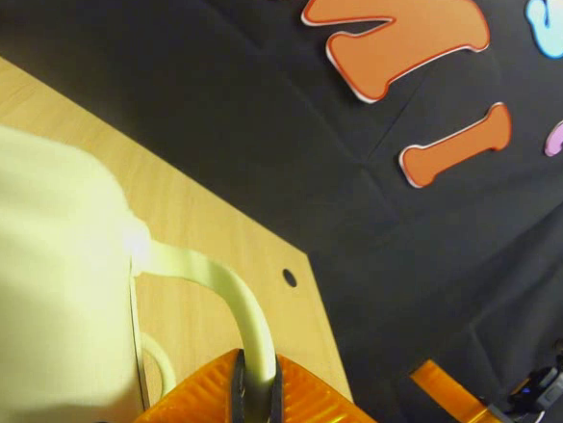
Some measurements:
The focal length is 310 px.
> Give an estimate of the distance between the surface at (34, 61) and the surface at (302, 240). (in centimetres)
78.9
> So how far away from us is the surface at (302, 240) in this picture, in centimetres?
82.6
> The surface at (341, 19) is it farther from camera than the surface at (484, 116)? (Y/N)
N
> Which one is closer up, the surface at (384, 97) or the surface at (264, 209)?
surface at (384, 97)
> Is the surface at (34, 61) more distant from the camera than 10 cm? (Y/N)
Y
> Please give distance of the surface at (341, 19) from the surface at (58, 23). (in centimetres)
43.2
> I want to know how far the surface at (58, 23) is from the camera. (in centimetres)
28.2
